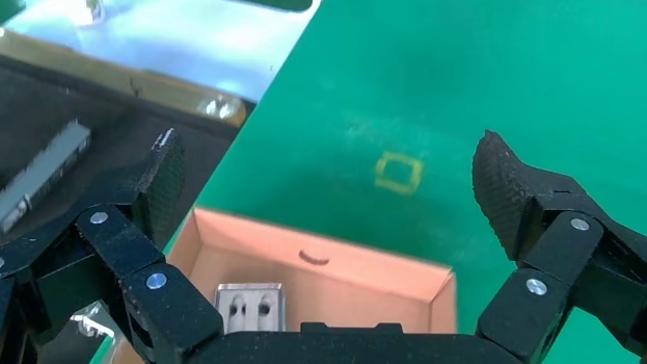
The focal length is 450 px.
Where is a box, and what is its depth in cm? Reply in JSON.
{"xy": [353, 286], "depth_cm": 34.1}
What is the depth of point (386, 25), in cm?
56.7
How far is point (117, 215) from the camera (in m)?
0.107
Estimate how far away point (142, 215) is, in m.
0.118
